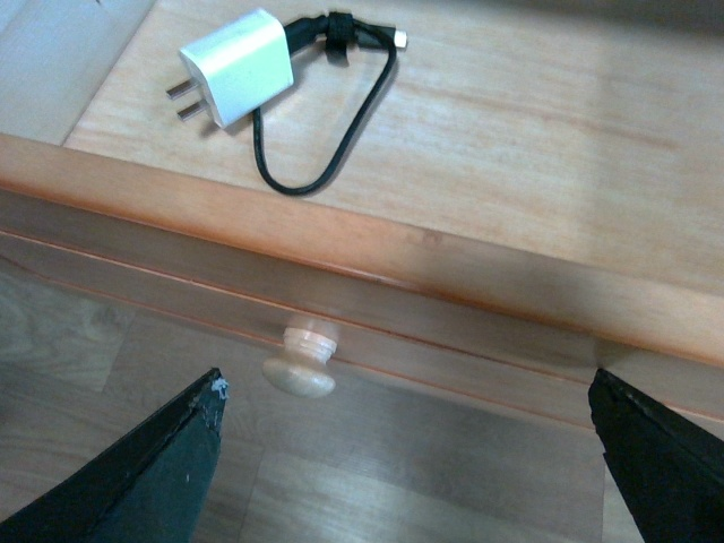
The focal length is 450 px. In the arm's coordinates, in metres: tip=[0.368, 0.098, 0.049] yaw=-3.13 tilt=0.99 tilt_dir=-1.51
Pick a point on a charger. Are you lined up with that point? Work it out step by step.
Charger: at (239, 66)
Going straight down, the gripper lands at: (395, 472)
Offset right in the picture: about -0.068 m
Offset up in the picture: about 0.151 m
Picture right, in the arm's axes = (cos(yaw), sin(yaw)) = (cos(-3.13), sin(-3.13)) = (-1.000, -0.012)
Picture up, in the arm's axes = (-sin(yaw), cos(yaw)) = (0.012, -1.000)
Move = offset right * picture right + offset up * picture up = -0.068 * (-1.000, -0.012) + 0.151 * (0.012, -1.000) = (0.070, -0.150) m
Target = tip + move = (0.368, 0.098) + (0.070, -0.150) = (0.438, -0.052) m
Length of the move = sqrt(0.070^2 + (-0.150)^2) = 0.166 m
Lined up (within 0.02 m)? 0.166 >= 0.02, so no
